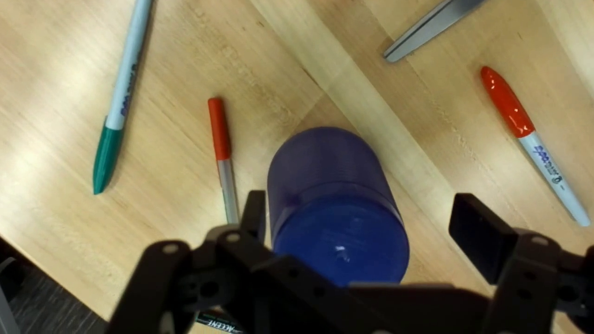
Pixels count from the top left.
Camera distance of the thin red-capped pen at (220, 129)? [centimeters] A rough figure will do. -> 23
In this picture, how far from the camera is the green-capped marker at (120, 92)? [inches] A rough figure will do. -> 9
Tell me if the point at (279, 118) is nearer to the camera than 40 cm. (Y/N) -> Y
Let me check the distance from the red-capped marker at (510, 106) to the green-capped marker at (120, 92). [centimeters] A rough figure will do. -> 25
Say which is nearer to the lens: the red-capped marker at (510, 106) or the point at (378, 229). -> point at (378, 229)
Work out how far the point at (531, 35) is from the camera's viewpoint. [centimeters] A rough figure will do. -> 21
